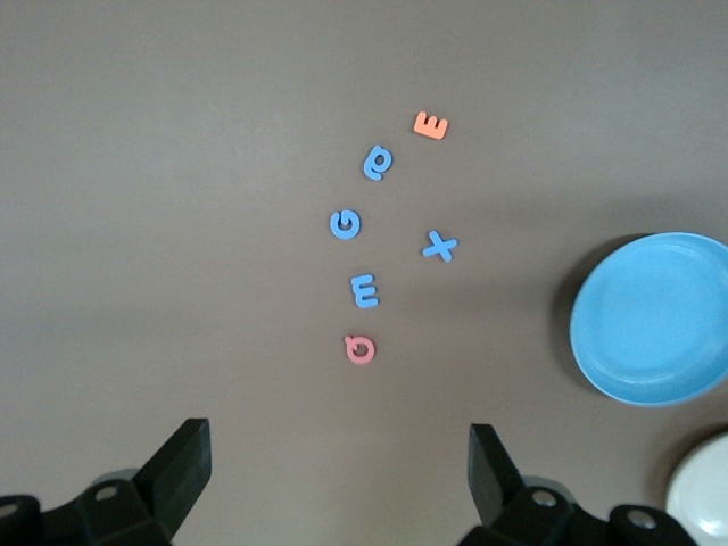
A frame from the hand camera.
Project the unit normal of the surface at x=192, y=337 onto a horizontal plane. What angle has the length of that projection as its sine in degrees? 0°
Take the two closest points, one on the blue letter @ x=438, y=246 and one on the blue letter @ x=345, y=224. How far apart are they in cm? 7.2 cm
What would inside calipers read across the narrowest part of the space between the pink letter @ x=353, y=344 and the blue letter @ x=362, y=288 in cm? 3.5 cm
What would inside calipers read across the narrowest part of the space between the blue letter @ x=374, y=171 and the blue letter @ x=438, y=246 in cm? 7.8 cm
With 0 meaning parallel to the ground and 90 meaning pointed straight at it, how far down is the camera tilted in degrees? 77°
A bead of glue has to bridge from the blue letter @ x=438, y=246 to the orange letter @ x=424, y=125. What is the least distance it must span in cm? 9.5 cm
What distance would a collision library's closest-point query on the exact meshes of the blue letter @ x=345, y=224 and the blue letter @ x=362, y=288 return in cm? 4.2 cm
